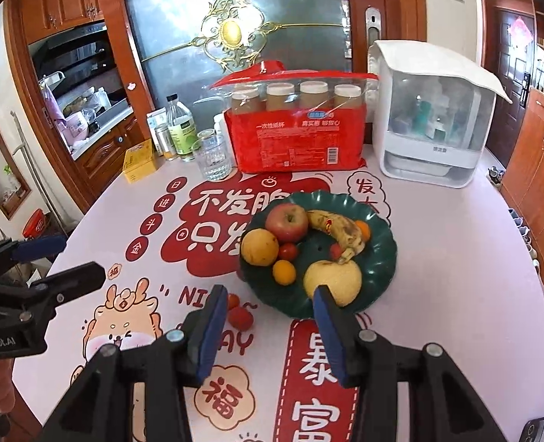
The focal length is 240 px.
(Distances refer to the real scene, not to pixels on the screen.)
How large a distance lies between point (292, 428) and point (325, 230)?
0.919ft

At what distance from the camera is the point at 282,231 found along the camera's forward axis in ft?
1.12

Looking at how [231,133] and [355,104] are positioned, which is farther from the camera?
[231,133]

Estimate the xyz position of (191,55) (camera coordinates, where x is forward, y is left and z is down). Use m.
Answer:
(0.510, 0.223, -0.467)

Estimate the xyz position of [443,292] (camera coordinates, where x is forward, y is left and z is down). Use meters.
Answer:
(0.277, -0.265, 0.107)

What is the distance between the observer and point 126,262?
39.4cm

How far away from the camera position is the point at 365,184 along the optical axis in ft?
1.53

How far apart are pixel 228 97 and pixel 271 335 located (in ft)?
1.39

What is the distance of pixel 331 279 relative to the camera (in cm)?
25.6

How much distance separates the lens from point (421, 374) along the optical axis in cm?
5.7

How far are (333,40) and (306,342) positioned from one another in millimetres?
630

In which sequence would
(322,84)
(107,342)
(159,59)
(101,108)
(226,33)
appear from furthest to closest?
(101,108), (159,59), (226,33), (322,84), (107,342)

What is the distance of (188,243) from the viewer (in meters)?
0.41

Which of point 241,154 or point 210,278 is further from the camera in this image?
point 241,154

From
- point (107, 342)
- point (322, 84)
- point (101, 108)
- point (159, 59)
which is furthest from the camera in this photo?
point (101, 108)

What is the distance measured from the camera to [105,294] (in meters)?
0.34

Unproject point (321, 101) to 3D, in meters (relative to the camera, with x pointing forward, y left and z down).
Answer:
(0.399, -0.095, -0.228)

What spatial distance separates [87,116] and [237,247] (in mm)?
1561

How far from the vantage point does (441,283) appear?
0.944ft

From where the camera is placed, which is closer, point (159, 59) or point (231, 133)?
point (231, 133)

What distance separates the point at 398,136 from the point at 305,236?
26.6 cm

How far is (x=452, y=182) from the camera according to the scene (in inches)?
16.62

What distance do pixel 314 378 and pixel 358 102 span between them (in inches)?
18.41
